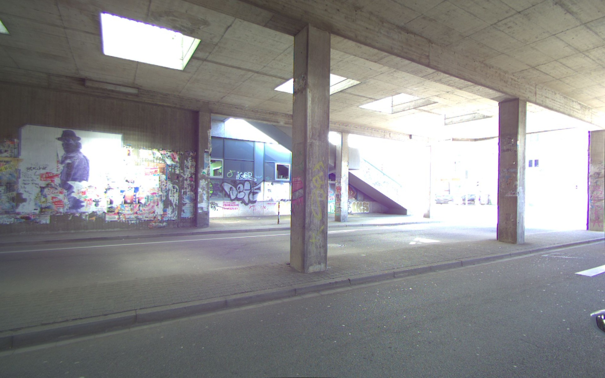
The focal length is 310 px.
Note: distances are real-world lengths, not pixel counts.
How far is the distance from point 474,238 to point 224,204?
1183 centimetres

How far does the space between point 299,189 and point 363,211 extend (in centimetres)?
1566

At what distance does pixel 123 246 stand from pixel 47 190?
4366mm

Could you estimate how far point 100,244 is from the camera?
8.33 metres

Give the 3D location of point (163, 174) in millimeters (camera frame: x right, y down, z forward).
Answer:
(-5359, -618, 11765)

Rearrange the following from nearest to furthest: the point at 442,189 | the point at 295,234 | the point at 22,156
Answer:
the point at 295,234 < the point at 22,156 < the point at 442,189

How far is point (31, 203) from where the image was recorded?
9.76m

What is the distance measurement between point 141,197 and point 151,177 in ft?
2.69

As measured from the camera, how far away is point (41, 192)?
9897 millimetres

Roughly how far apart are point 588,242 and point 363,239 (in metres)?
6.88

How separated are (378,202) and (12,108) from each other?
1953 cm

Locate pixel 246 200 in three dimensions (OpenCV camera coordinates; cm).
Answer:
(-320, 51, 1719)

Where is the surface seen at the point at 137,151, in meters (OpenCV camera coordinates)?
(-6.11, -1.40, 11.31)

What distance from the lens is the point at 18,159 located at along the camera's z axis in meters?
9.59

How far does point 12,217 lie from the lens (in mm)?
9532

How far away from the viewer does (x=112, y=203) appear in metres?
10.9

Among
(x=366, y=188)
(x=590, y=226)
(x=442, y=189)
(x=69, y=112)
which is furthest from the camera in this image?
(x=442, y=189)

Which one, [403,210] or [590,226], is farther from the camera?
[403,210]

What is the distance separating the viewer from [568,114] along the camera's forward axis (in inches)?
429

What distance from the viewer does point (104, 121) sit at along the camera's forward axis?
423 inches

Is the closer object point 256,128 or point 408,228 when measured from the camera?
point 408,228

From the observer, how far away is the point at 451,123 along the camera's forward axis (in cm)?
1561

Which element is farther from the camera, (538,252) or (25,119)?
(25,119)
